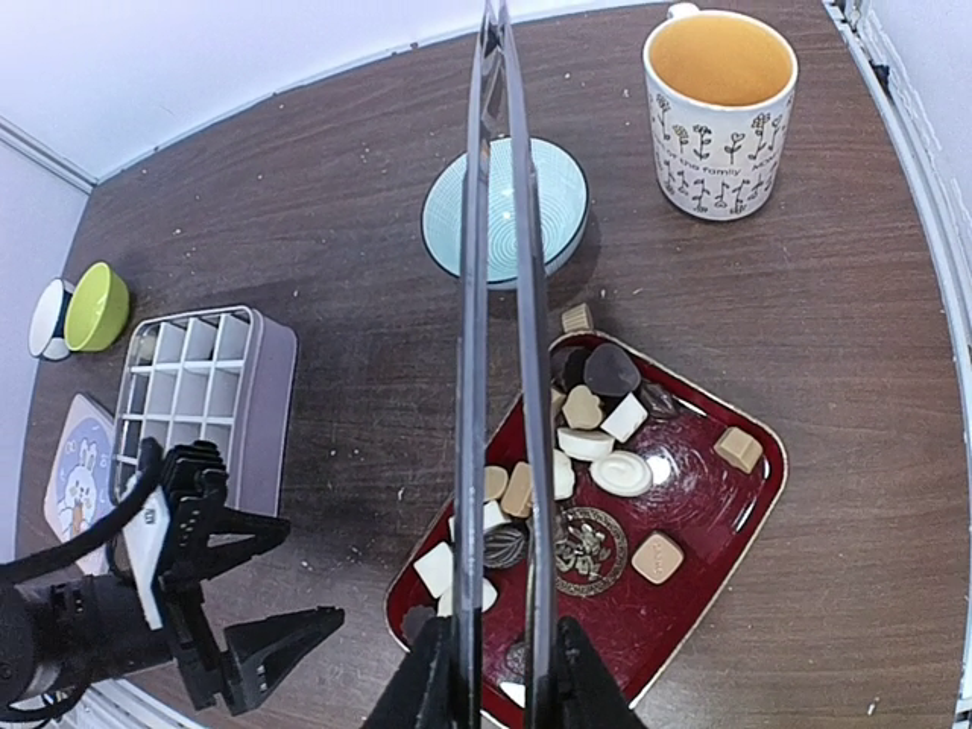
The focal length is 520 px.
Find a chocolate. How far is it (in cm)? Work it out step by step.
Pixel: (612, 375)
Edge pixels: (594, 352), (625, 393)
Apparent size = √((625 - 594)² + (393 - 352)²) = 51 px
Physical size ≈ 3.1 cm
Depth = focal length × physical size / apparent size = 520 × 3.1 / 51 = 31.6 cm
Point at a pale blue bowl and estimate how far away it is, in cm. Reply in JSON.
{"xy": [562, 186], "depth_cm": 32.3}
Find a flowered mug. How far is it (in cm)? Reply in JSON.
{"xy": [720, 72], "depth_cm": 27.0}
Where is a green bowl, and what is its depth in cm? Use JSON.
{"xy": [110, 315], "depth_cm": 48.1}
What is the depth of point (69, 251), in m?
0.663
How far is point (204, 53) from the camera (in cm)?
49.9
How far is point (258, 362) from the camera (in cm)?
37.0
